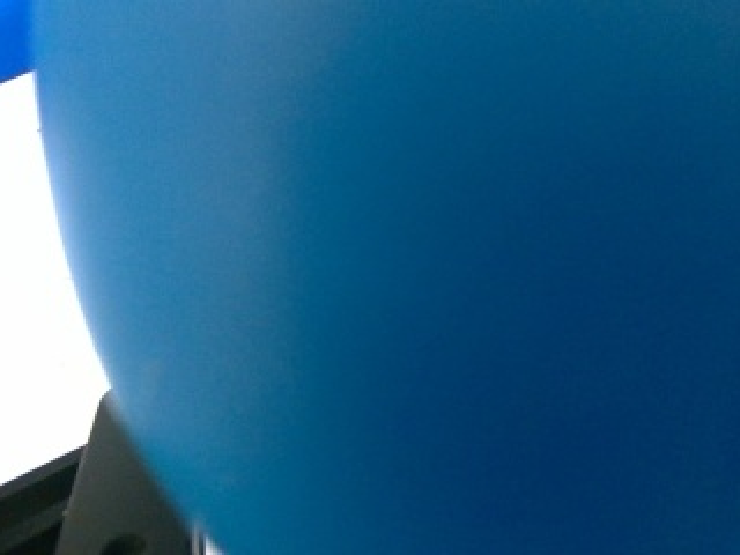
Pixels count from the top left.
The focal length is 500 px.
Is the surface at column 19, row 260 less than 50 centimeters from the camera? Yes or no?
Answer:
yes
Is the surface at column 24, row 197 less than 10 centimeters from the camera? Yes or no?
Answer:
no
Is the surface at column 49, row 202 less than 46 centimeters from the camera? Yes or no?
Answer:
yes
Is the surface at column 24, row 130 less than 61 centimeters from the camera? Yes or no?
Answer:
yes
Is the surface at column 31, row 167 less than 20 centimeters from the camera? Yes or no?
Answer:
no
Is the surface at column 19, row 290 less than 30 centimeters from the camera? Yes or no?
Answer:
yes
